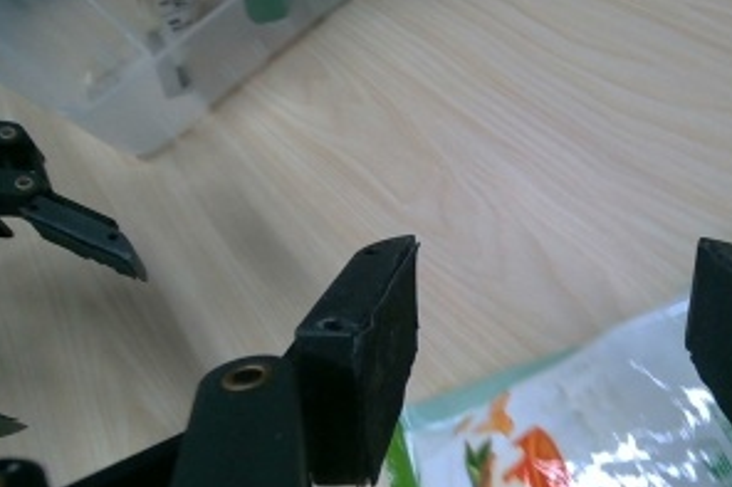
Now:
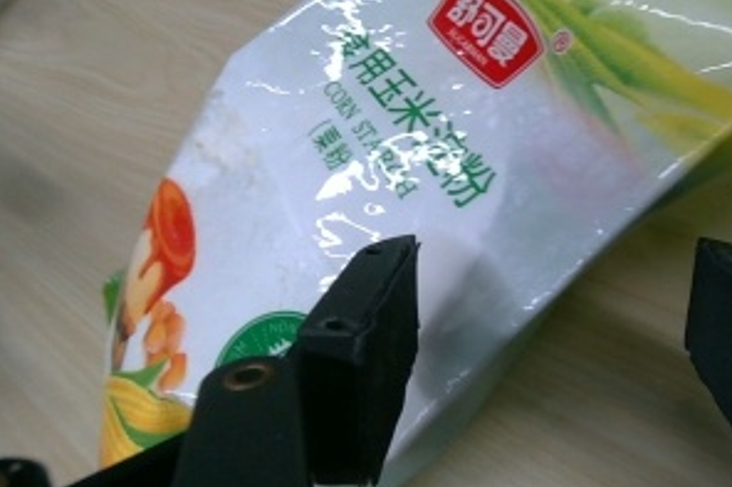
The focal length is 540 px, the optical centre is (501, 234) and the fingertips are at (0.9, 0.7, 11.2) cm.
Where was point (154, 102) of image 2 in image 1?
[425, 228]
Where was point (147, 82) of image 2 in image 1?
[418, 201]
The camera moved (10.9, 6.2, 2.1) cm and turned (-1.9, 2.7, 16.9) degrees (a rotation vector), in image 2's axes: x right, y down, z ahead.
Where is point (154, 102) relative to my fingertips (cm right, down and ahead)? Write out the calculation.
In image 1: (425, 228)
Lens distortion: small
Corrected for the turn = (425, 228) rotated by (1.9, -2.7, -16.9) degrees = (398, 237)
Parallax in x = 398 - 154 = 244 px
Pixels from centre = 398 - 501 = -103 px
Depth = (focal length * move right - pixels from centre * move ahead) / parallax = (540 * 10.9 - (-103) * 2.1) / 244 = (5886 - (-216.3)) / 244 = 6102.3 / 244 = 25.0 cm
Right of the camera ~ -16.2 cm
Down from the camera ~ -6.2 cm
Offset = (right, down, depth) - fingertips = (-16.2, -6.2, 25.0) - (0.9, 0.7, 11.2) = (-17.1, -6.9, 13.8) cm
If I closed now, would that point be between the fingertips? no
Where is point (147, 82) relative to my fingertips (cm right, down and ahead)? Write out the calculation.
In image 1: (418, 201)
Lens distortion: small
Corrected for the turn = (418, 201) rotated by (1.9, -2.7, -16.9) degrees = (383, 212)
Parallax in x = 383 - 147 = 236 px
Pixels from centre = 383 - 501 = -118 px
Depth = (focal length * move right - pixels from centre * move ahead) / parallax = (540 * 10.9 - (-118) * 2.1) / 236 = (5886 - (-247.8)) / 236 = 6133.8 / 236 = 26.0 cm
Right of the camera ~ -17.3 cm
Down from the camera ~ -7.4 cm
Offset = (right, down, depth) - fingertips = (-17.3, -7.4, 26.0) - (0.9, 0.7, 11.2) = (-18.2, -8.1, 14.8) cm
If I closed now, would that point be between the fingertips? no
